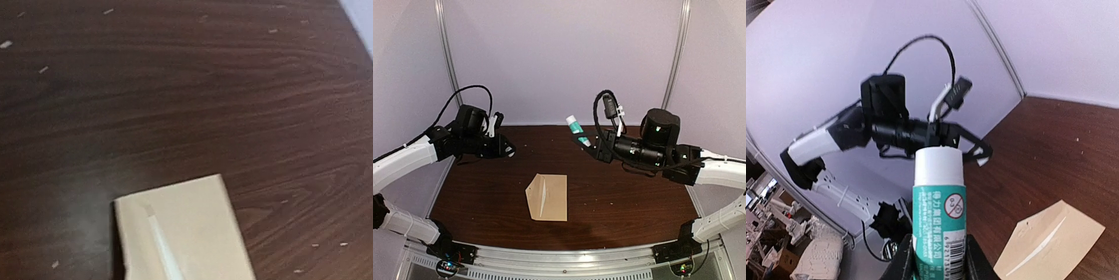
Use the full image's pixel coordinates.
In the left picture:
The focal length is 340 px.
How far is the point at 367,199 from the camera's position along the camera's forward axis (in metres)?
0.489

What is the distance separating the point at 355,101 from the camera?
576 millimetres

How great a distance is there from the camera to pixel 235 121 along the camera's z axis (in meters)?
0.422

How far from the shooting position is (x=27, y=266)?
0.847ft

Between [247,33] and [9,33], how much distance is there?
1.129ft

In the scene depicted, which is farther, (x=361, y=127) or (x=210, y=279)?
(x=361, y=127)

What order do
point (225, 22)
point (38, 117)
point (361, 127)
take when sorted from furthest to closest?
point (361, 127) → point (225, 22) → point (38, 117)

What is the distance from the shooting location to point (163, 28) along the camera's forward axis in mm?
429

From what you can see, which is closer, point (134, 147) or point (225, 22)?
point (134, 147)

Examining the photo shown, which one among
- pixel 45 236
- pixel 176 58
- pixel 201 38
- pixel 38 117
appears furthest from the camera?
pixel 201 38

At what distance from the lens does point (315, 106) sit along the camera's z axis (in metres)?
0.510

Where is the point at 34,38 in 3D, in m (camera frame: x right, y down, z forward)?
(-0.172, -0.116, 0.343)

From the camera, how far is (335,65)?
23.17 inches

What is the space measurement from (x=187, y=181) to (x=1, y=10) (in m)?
0.296

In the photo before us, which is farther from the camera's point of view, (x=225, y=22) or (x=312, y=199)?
(x=225, y=22)

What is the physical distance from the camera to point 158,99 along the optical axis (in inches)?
15.07

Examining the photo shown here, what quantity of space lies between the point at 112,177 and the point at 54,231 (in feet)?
0.260

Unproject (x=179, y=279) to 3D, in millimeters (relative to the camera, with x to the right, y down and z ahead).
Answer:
(-7, 137, 311)

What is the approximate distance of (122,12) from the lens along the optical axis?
0.411 meters

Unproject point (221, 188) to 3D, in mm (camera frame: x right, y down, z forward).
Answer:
(40, 55, 374)

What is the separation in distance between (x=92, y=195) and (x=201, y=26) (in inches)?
11.33

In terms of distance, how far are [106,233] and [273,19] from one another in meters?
0.453

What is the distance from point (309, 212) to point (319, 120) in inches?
6.25
